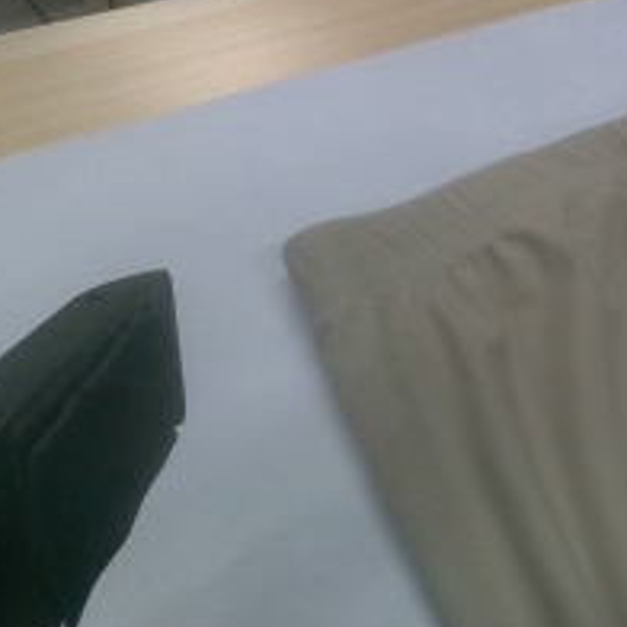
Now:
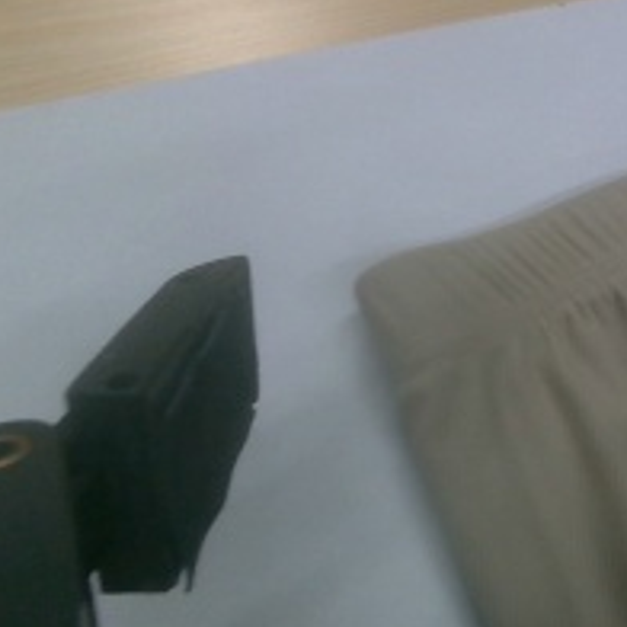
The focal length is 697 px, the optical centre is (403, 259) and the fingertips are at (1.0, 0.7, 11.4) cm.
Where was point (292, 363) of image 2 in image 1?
[239, 321]
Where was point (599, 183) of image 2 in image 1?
[484, 165]
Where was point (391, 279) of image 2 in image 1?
[307, 246]
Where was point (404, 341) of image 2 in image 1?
[316, 289]
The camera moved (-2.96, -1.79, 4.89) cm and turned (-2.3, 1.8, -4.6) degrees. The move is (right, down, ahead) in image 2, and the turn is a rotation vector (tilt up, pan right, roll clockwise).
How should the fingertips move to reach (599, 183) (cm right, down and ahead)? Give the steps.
Match in image 1: (484, 165)
Lens distortion: small
Without the rotation = (484, 165) rotated by (2.3, -1.8, 4.6) degrees = (471, 143)
Shift in x = 471 - 599 = -128 px
Pixels from centre = 471 - 403 = 68 px
Depth = (focal length × move right - pixels from centre × move ahead) / shift = (697 × (-2.96) - 68 × 4.89) / (-128) = (-2063.12 - 332.52) / (-128) = -2395.64 / (-128) = 18.7 cm
Right of the camera = (x - centre x) × depth / focal length = (599 - 403) × 18.7 / 697 = 5.3 cm
Down from the camera = (y - centre y) × depth / focal length = (183 - 259) × 18.7 / 697 = -2.0 cm
From the fingertips = (right, down, depth) - fingertips = (5.3, -2.0, 18.7) - (1.0, 0.7, 11.4) = (4.3, -2.7, 7.3) cm
If I closed now, would that point be between the fingertips? no
